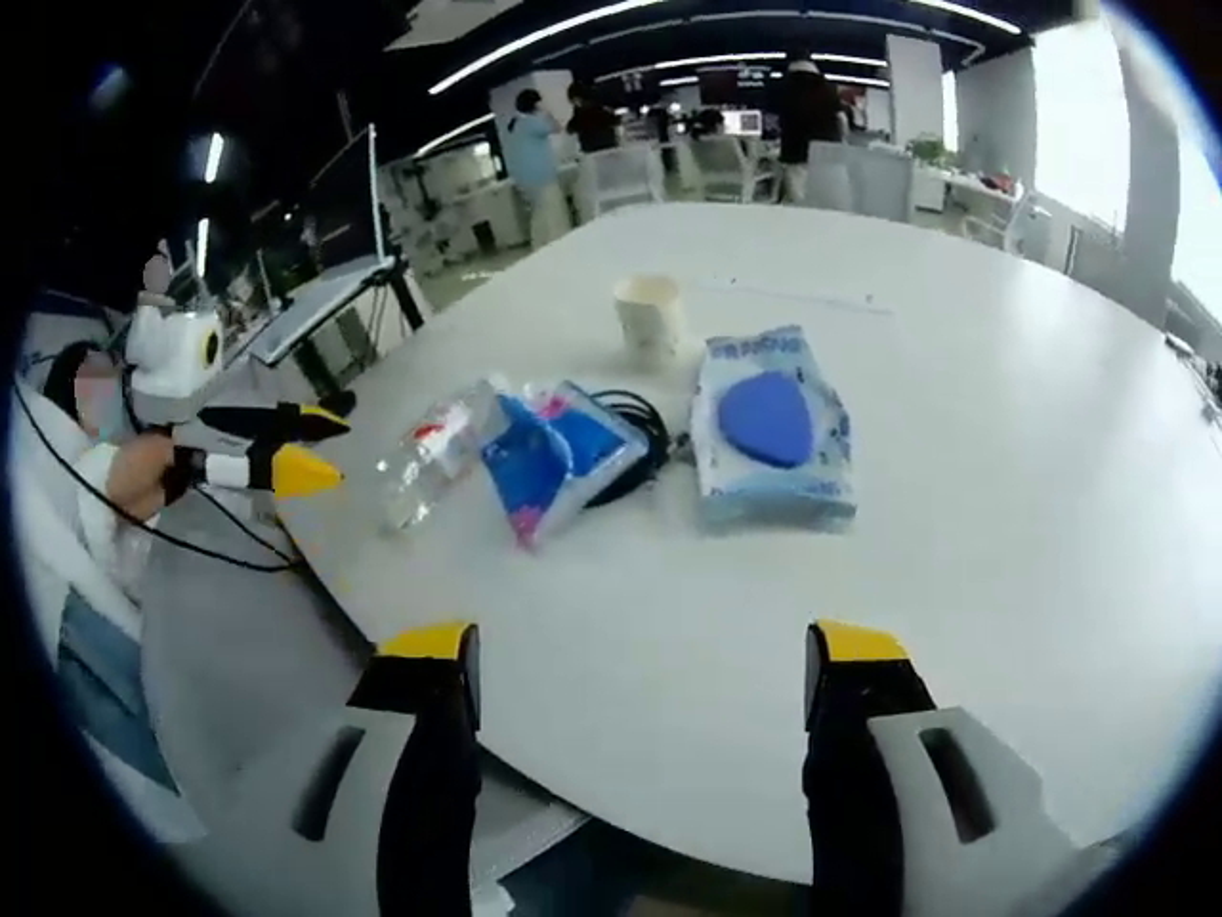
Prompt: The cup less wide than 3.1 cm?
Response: No

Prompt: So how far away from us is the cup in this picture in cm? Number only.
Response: 37.7

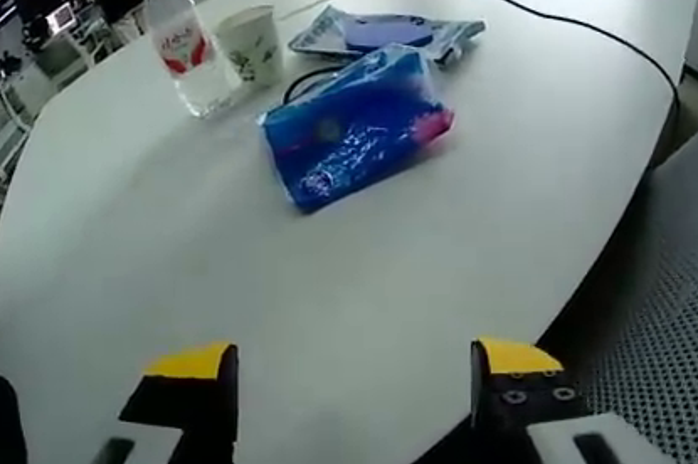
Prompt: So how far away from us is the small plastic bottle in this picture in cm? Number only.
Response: 29.5

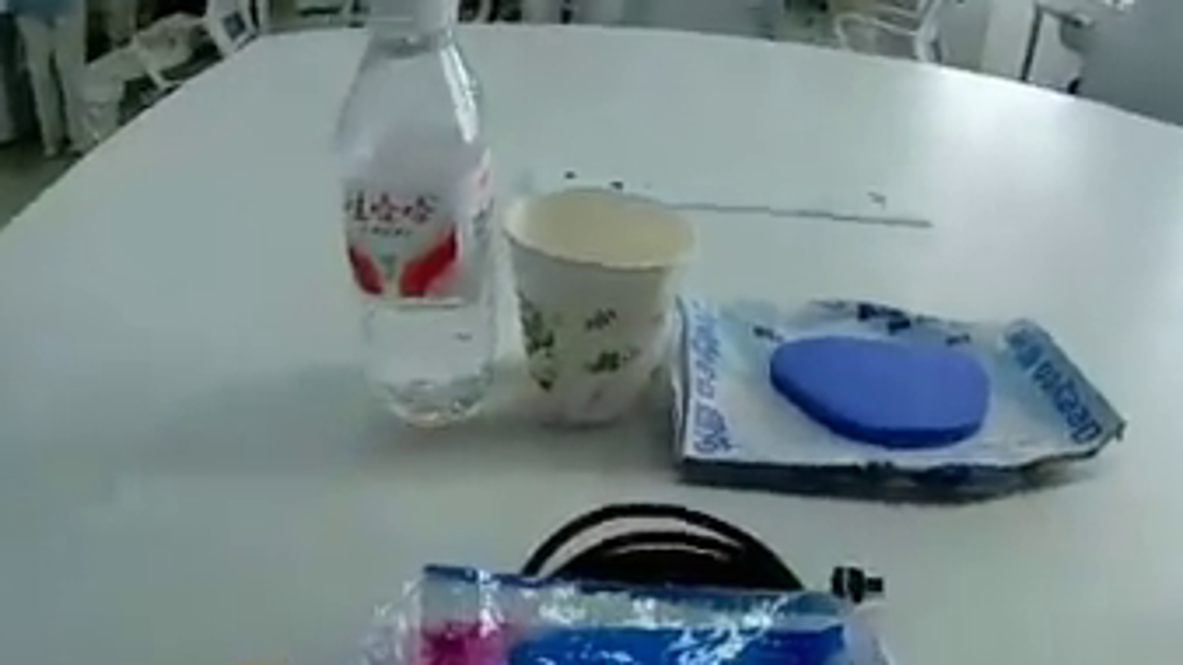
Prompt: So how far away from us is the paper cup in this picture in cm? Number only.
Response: 28.0

